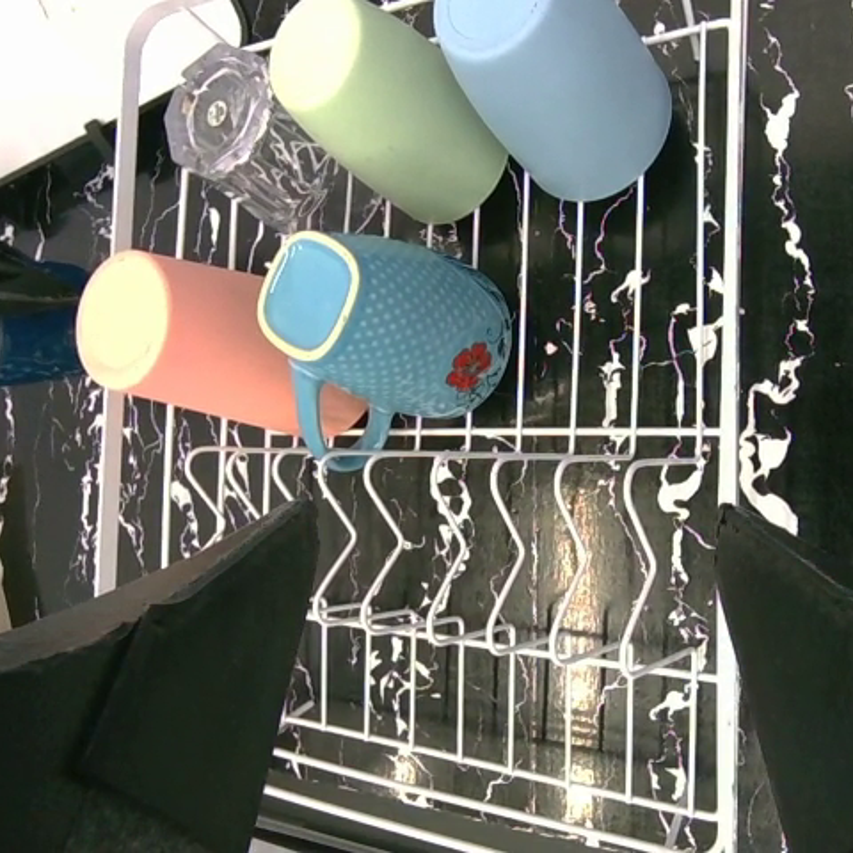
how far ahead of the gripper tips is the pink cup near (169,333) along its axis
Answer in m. It's 0.131 m.
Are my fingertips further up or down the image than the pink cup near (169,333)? In the image, the fingertips appear further down.
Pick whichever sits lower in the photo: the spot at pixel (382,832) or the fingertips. The spot at pixel (382,832) is lower in the photo.
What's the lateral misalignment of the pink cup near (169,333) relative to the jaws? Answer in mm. From here, 139 mm left.
